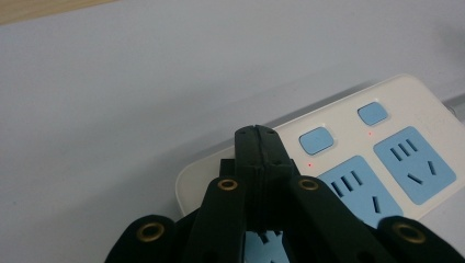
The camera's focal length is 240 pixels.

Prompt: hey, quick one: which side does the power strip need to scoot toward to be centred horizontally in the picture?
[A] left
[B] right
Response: [A] left

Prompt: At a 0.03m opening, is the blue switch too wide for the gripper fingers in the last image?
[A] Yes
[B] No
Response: [B] No

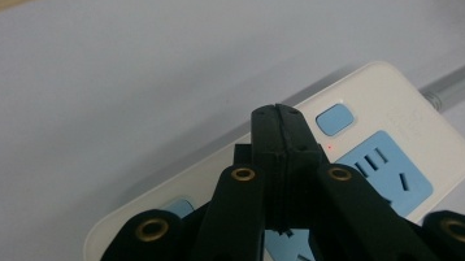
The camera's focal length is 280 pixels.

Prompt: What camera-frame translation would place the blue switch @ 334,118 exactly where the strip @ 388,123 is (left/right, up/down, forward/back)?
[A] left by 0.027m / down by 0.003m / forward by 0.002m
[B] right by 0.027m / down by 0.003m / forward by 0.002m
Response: [B] right by 0.027m / down by 0.003m / forward by 0.002m

